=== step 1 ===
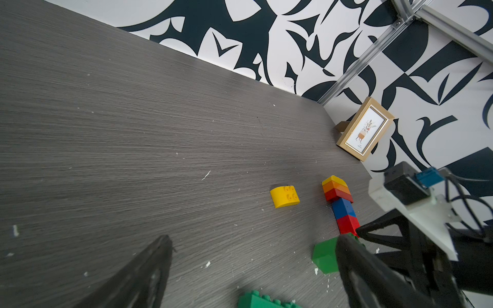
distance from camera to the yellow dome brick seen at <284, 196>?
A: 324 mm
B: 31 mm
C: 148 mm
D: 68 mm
A: 324 mm

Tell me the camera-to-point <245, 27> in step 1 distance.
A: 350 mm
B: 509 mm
B: 509 mm

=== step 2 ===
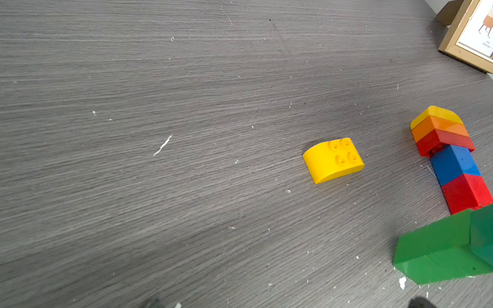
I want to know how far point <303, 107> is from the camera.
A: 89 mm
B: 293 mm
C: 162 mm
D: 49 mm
B: 293 mm

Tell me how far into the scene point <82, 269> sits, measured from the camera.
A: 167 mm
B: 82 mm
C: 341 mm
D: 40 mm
A: 167 mm

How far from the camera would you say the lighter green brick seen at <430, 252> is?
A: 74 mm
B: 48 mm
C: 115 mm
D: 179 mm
D: 179 mm

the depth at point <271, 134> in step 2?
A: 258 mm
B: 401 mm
A: 258 mm

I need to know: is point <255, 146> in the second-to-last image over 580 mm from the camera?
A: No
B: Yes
A: No

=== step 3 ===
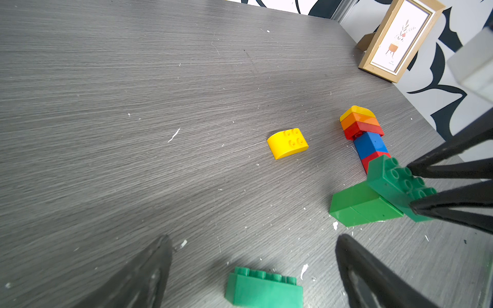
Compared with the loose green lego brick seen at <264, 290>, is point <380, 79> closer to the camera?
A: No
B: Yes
A: No

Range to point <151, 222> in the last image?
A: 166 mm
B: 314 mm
A: 166 mm

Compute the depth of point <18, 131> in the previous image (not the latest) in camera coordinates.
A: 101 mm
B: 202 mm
B: 202 mm

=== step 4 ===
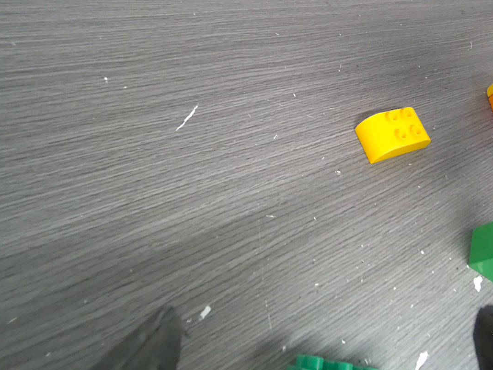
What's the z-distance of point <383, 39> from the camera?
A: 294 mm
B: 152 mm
A: 294 mm

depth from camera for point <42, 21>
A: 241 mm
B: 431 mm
A: 241 mm

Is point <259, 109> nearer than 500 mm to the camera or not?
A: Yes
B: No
A: Yes

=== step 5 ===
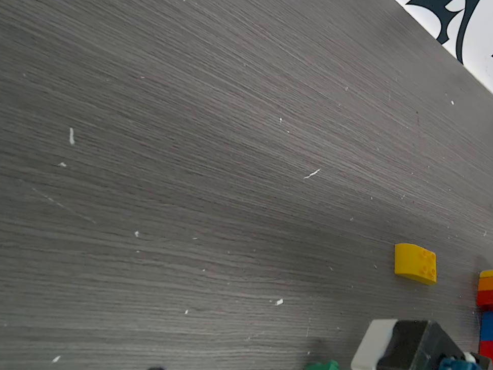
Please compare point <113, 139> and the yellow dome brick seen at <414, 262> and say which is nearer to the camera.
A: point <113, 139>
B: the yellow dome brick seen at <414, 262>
A: point <113, 139>

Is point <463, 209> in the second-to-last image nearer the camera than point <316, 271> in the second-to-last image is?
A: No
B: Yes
A: No

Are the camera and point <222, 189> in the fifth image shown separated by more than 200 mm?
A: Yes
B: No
A: Yes

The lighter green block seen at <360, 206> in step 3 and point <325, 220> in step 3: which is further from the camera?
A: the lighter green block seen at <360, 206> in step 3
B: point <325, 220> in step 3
B: point <325, 220> in step 3

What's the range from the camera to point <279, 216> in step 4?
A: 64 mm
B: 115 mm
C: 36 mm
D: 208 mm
D: 208 mm

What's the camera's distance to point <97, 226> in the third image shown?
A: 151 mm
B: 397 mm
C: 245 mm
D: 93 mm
A: 151 mm

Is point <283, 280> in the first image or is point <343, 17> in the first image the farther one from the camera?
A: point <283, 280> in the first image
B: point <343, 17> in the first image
B: point <343, 17> in the first image

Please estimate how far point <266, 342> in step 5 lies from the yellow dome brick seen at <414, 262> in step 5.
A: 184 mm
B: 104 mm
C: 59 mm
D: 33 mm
A: 184 mm

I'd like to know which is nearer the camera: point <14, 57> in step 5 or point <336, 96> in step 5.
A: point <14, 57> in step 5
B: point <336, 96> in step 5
A: point <14, 57> in step 5

